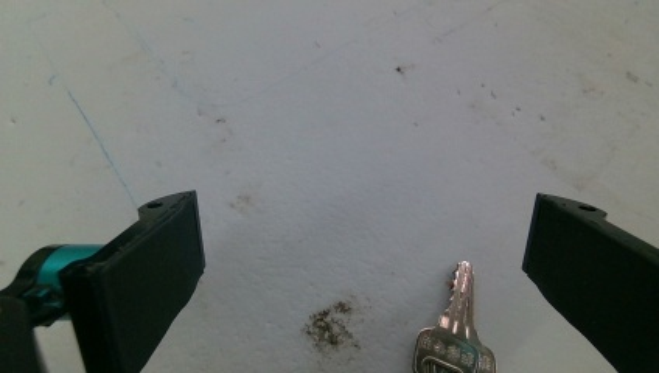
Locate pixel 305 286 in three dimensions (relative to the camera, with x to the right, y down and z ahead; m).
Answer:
(-0.011, 0.045, 0.151)

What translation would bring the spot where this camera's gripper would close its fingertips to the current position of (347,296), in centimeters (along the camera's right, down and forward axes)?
(-0.2, 4.1, 3.5)

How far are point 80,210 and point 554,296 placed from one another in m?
0.20

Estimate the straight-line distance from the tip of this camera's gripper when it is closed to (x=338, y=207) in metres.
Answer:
0.06

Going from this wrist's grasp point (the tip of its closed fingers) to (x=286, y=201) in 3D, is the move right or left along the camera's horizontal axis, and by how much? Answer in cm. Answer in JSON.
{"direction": "left", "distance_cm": 3.1}

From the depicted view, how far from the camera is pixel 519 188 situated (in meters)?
0.17

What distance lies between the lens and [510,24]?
239 millimetres

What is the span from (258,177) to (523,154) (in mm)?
145

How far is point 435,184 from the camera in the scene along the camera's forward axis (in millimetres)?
176

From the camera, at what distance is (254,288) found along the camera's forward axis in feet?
0.49

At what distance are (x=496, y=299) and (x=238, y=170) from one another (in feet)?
0.46

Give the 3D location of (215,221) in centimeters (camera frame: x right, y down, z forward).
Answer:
(-5.6, 1.7, 16.6)

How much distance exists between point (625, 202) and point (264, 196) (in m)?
0.18

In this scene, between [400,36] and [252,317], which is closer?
[252,317]

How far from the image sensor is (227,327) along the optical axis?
0.467ft

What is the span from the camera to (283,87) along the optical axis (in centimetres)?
21.0

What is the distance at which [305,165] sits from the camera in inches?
7.16

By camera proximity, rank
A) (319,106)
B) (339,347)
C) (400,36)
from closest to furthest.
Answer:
(339,347), (319,106), (400,36)

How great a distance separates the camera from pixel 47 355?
13.0 cm

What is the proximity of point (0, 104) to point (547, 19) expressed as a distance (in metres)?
0.37

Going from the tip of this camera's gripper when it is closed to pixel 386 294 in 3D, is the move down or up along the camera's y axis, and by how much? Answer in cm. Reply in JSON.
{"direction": "down", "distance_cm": 4.0}

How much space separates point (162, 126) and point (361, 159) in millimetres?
117

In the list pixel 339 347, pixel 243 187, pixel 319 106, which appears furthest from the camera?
pixel 319 106

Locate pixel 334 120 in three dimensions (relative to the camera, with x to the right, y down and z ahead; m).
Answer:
(0.003, -0.039, 0.197)

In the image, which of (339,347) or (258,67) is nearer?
(339,347)

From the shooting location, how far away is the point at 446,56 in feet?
0.73
